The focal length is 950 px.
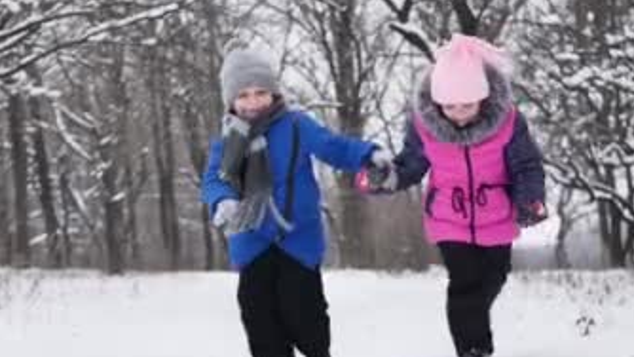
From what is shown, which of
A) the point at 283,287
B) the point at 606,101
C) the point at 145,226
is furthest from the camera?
the point at 145,226

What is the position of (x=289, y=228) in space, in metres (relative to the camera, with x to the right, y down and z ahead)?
(-0.13, 0.25, 4.66)

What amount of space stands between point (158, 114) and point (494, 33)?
699 inches

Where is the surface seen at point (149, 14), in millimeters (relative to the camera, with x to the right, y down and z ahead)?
(-2336, -2287, 13410)

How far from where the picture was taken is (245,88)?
4.75 m

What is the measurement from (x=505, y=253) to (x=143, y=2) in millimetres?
10169

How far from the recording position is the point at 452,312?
4.83m

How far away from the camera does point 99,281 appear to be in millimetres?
14029

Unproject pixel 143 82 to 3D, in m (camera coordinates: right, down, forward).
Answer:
(-5.53, -3.05, 30.65)

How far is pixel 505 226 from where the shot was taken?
476 cm

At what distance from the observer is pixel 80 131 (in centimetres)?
3411

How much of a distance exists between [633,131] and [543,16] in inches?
131

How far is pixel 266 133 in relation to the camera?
4775 millimetres

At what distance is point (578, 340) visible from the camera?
17.0 ft

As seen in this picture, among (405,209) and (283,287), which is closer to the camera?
(283,287)

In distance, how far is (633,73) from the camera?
16527 mm

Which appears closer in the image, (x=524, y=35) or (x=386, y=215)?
(x=524, y=35)

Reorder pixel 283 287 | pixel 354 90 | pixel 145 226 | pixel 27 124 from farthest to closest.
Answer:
pixel 145 226 > pixel 27 124 > pixel 354 90 > pixel 283 287

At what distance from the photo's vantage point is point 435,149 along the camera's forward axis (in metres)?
4.76

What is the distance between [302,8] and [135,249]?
12962 millimetres

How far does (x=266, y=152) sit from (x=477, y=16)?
12604 mm

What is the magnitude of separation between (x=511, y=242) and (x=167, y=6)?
973cm

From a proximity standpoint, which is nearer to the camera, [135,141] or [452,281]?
[452,281]
